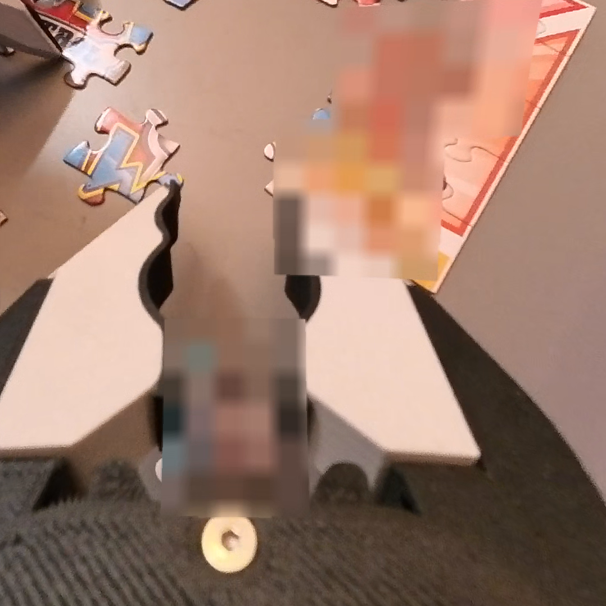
- What's the depth of the surface at (224, 131) in this frame (millimeters)? Use a full sentence.
- The estimated depth of the surface at (224, 131) from the camera is 184 millimetres.
- need distance the surface at (46, 430) to the surface at (471, 285)
Report lengths in millimeters. Use a full sentence.
- Taking depth into account, the surface at (46, 430) and the surface at (471, 285) are 159 millimetres apart.
- Is the distance from the camera to the surface at (46, 430) greater than the distance to the surface at (462, 237)?
- no
- Of the surface at (29, 435) and the surface at (20, 49), which lies nearer to the camera? Use a full sentence.
- Of the surface at (29, 435) and the surface at (20, 49), the camera is closer to the surface at (29, 435).
- Work out whether the surface at (471, 285) or the surface at (119, 369) is the more distant one. Use a full sentence.
- Checking the surface at (471, 285) against the surface at (119, 369), the farther from the camera turns out to be the surface at (471, 285).
- Calculate the distance from the surface at (224, 131) to the surface at (29, 435). Report lengths in millimeters. Use a full sentence.
- The segment joining the surface at (224, 131) and the surface at (29, 435) has a length of 153 millimetres.
